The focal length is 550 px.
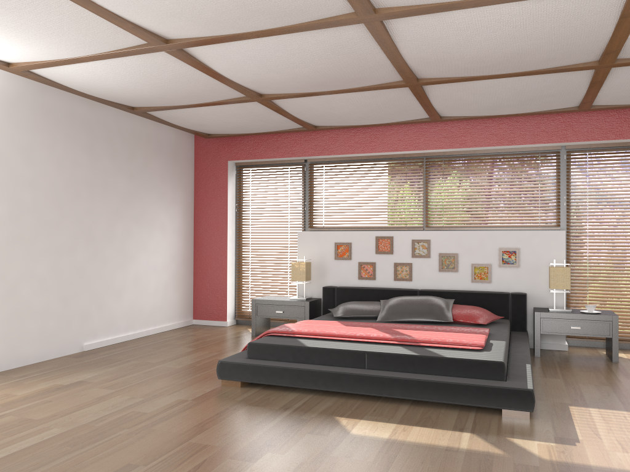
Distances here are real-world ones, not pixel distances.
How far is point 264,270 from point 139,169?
6.44 ft

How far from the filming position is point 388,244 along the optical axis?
6.09m

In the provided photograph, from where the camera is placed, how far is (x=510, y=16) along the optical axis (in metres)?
3.08

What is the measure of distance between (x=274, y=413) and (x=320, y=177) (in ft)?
12.4

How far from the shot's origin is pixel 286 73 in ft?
13.2

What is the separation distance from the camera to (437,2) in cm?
295

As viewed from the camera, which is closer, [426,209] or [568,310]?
[568,310]

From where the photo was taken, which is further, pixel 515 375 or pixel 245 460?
pixel 515 375

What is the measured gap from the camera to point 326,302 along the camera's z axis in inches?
242

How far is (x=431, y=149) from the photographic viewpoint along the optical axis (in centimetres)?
604

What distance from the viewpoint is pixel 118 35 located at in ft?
11.3

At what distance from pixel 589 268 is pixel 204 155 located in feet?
15.4

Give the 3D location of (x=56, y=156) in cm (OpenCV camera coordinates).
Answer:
(-236, -73, 499)

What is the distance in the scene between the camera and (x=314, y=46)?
3562 millimetres

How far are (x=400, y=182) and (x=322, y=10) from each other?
3.52 m

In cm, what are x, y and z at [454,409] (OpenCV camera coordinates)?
(90, 111, 349)

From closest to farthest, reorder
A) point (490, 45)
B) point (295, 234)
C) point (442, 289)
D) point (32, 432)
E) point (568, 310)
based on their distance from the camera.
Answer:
1. point (32, 432)
2. point (490, 45)
3. point (568, 310)
4. point (442, 289)
5. point (295, 234)

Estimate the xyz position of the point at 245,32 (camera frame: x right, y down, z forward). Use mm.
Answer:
(-432, -1261, 3373)

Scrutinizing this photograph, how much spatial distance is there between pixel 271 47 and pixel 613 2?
2004mm

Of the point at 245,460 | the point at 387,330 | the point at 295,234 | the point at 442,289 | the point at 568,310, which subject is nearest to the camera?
the point at 245,460

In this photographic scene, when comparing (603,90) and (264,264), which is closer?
(603,90)

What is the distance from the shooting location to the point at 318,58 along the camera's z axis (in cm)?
374

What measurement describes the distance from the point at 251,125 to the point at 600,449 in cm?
437
